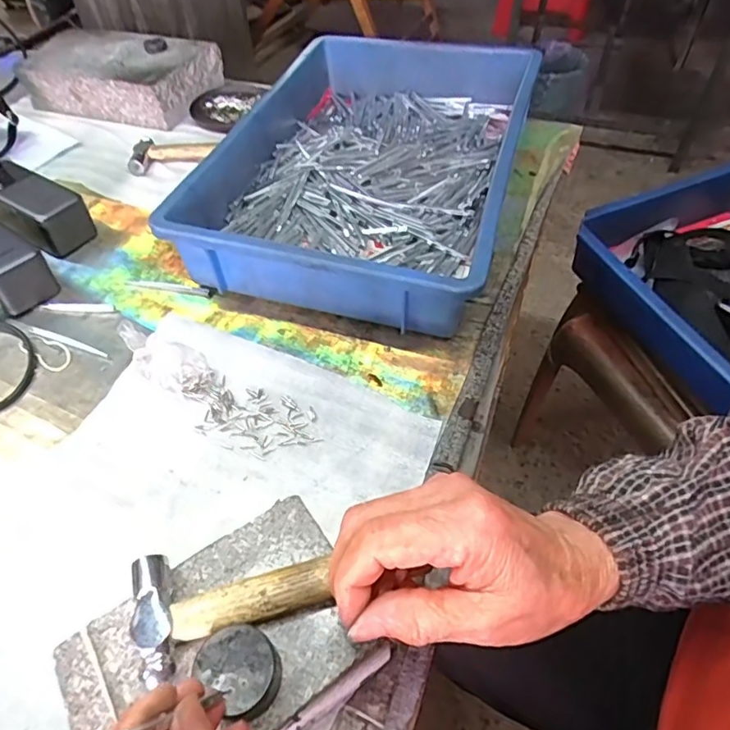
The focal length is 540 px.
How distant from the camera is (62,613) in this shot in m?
0.336

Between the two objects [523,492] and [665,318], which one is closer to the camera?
[665,318]

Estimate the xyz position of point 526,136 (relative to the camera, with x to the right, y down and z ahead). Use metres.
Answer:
(0.212, -0.300, 0.714)

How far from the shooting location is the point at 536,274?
1.395m

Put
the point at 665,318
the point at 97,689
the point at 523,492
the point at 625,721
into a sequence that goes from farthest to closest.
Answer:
the point at 523,492, the point at 665,318, the point at 625,721, the point at 97,689

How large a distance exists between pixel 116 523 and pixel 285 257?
235 mm

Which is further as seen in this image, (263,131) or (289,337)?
(263,131)

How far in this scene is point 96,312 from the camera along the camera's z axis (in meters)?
0.505

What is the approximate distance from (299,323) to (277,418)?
0.110m

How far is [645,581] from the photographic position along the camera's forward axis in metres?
0.248

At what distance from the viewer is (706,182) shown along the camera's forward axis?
27.35 inches

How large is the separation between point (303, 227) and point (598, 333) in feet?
1.323

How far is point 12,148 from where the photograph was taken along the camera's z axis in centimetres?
70.6

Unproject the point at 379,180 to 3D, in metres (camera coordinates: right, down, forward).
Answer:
(0.016, -0.203, 0.596)

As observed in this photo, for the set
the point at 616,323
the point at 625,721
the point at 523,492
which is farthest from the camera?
the point at 523,492

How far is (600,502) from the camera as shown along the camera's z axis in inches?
10.54

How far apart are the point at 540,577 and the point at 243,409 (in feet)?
0.915

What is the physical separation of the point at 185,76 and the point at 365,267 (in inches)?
20.56

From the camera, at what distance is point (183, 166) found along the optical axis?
0.662 metres

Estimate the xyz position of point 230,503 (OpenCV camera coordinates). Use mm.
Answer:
(-96, 99, 383)

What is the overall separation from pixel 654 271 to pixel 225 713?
24.34 inches

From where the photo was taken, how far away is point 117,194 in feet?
2.070

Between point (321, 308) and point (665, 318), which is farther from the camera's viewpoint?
point (665, 318)
